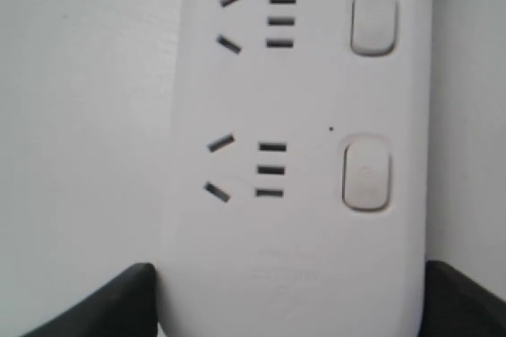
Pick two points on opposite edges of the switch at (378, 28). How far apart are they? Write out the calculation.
True size: about 1.2 cm
Edges: (352, 28), (396, 28)
Apparent size = 396 - 352 = 44 px
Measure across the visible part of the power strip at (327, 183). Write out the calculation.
True size: about 6.7 cm
Edges: (169, 179), (425, 187)
Apparent size = sqrt((425 - 169)^2 + (187 - 179)^2) = 256 px
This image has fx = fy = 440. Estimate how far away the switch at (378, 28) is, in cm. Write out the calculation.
Depth = focal length * true size / apparent size = 440 * 1.2 / 44 = 12.0 cm
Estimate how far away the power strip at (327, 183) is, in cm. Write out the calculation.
Depth = focal length * true size / apparent size = 440 * 6.7 / 256 = 11.5 cm
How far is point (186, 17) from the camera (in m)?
0.13
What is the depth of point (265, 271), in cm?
11.1
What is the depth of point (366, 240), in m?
0.11
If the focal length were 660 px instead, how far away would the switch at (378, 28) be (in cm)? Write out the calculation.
Depth = focal length * true size / apparent size = 660 * 1.2 / 44 = 18.0 cm
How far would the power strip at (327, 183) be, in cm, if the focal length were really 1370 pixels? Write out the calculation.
Depth = focal length * true size / apparent size = 1370 * 6.7 / 256 = 35.9 cm
